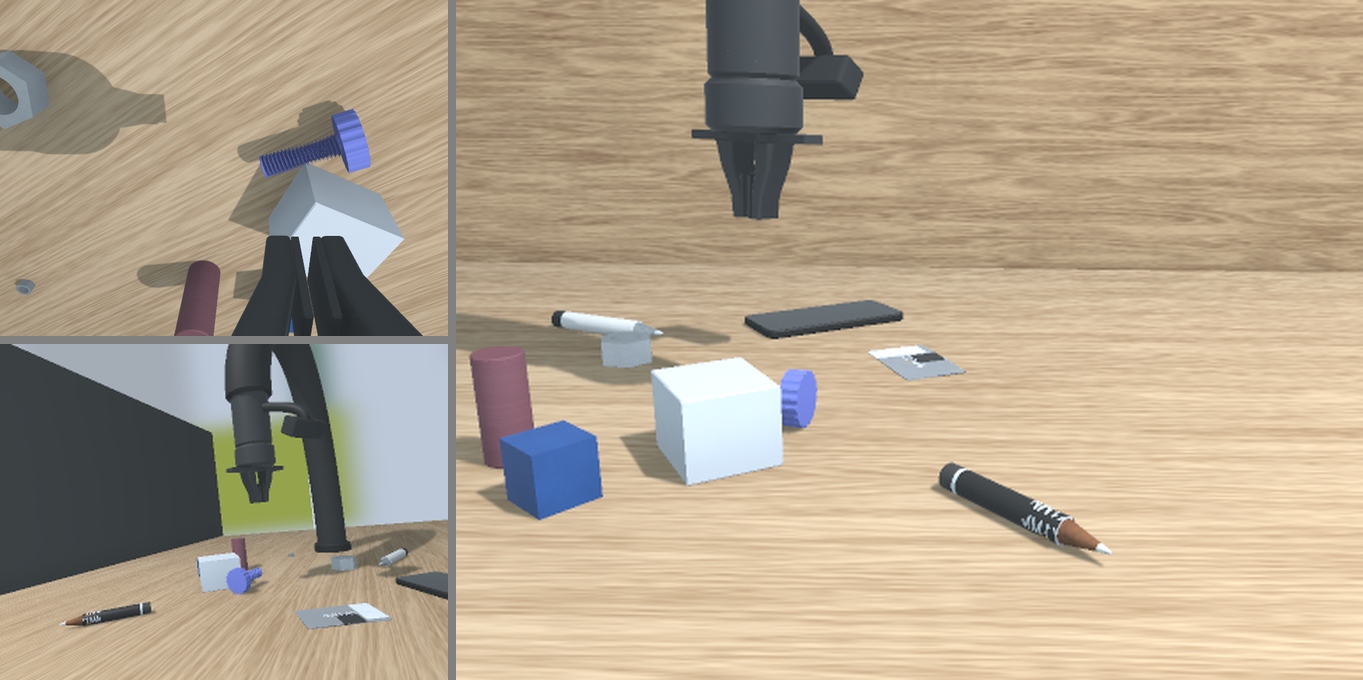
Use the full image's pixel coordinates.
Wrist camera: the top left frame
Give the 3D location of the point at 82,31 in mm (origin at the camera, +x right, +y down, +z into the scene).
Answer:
(-84, -82, 210)

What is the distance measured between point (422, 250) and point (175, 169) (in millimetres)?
218

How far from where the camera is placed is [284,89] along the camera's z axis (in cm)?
21.8

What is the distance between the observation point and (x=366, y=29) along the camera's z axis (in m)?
0.20

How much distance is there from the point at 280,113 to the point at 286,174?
0.05 metres

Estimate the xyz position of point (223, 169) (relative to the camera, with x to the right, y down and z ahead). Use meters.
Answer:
(0.000, 0.001, 0.252)

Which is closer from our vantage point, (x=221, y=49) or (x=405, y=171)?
(x=221, y=49)

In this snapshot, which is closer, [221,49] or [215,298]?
[221,49]

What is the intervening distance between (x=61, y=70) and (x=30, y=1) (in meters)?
0.04

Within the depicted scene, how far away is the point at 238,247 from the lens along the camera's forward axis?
0.29 m

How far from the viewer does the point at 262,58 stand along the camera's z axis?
20.9cm

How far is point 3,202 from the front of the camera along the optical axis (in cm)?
28.4

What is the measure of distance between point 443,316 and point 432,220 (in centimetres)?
12.9

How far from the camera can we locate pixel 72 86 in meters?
0.23

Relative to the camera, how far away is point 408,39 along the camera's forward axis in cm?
19.6

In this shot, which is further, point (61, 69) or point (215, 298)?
point (215, 298)

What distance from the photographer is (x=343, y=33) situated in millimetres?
197
